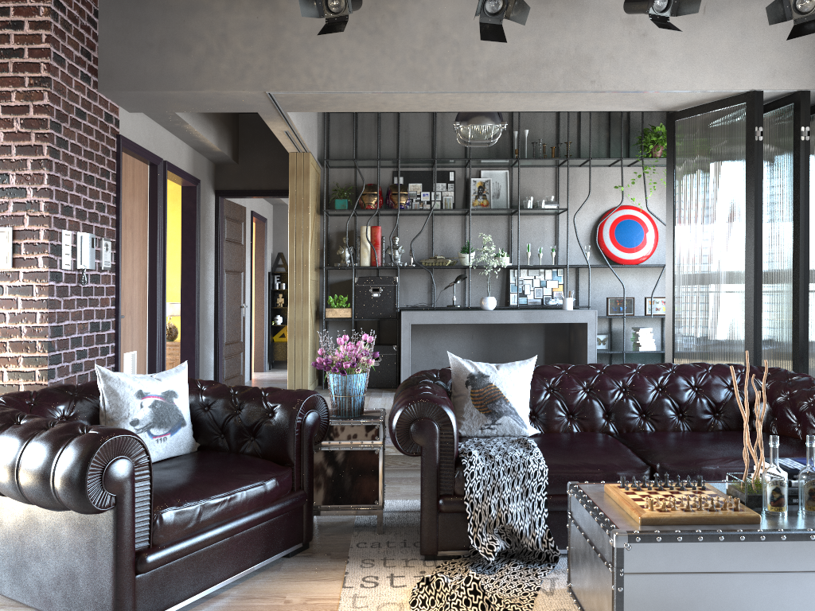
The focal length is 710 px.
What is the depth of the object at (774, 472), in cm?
257.4
